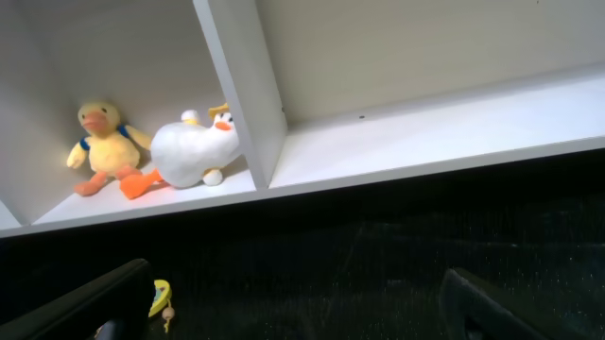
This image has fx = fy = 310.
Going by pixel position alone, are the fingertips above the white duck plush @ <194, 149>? No.
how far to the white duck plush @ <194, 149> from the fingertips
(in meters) 0.274m.
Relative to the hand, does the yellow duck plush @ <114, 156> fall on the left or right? Left.
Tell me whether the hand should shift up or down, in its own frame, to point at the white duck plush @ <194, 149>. Down.
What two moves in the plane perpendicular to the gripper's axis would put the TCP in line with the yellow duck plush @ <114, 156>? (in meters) 0.267m to the left / 0.110m down.
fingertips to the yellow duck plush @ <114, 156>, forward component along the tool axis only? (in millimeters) 314mm.
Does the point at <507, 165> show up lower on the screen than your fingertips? No.
